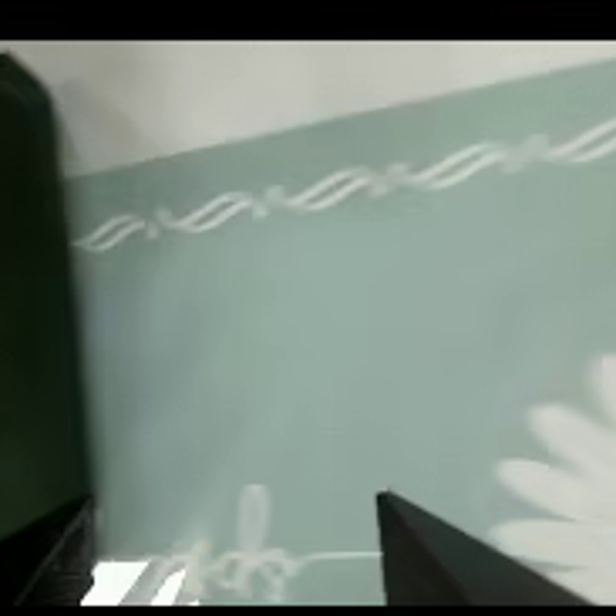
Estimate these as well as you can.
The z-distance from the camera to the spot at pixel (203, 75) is 8.8 inches.
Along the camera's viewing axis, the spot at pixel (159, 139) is 9.1 inches out.
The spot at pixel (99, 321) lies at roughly 9.8 inches from the camera.
